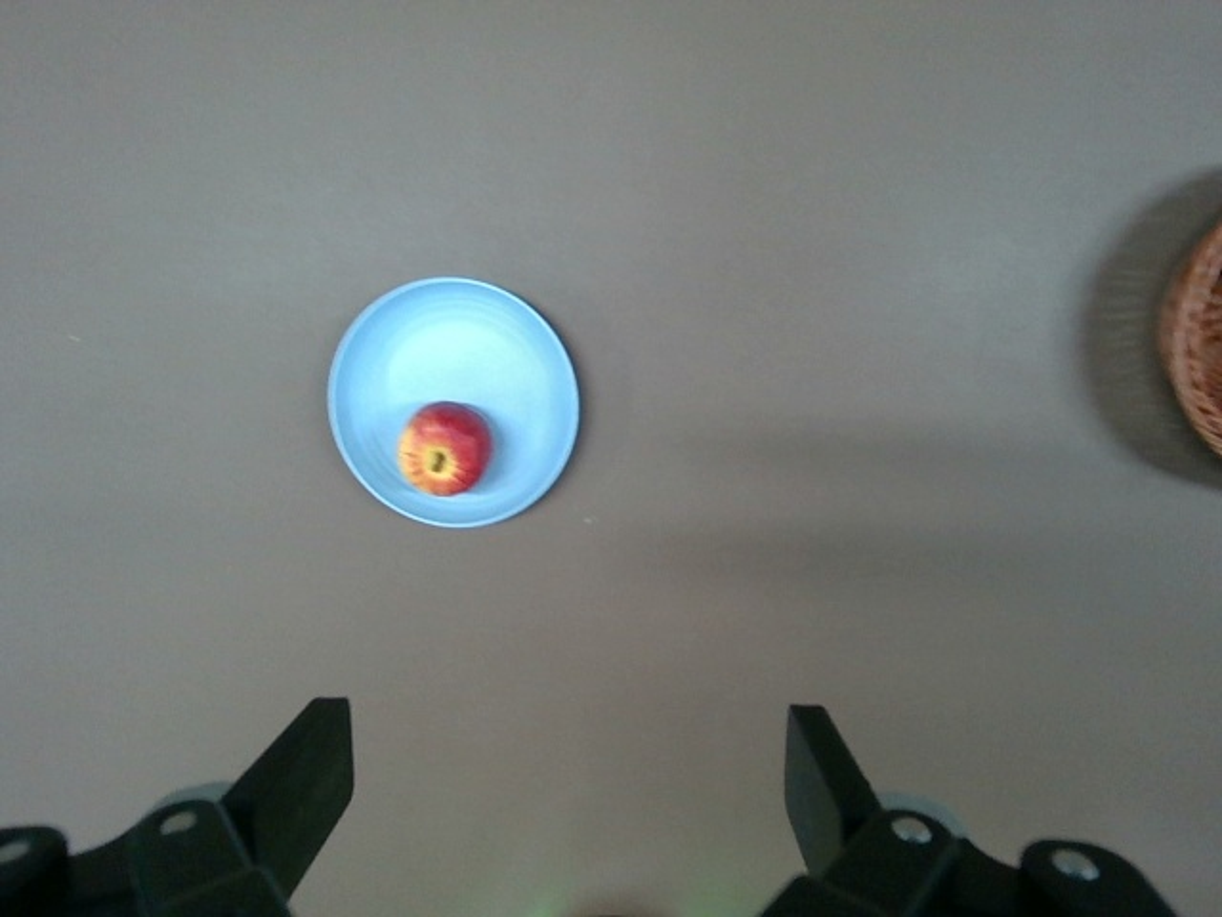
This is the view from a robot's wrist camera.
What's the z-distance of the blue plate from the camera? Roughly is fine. approximately 60cm
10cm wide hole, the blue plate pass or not no
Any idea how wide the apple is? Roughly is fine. approximately 7cm
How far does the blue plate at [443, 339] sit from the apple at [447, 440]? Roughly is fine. approximately 9cm
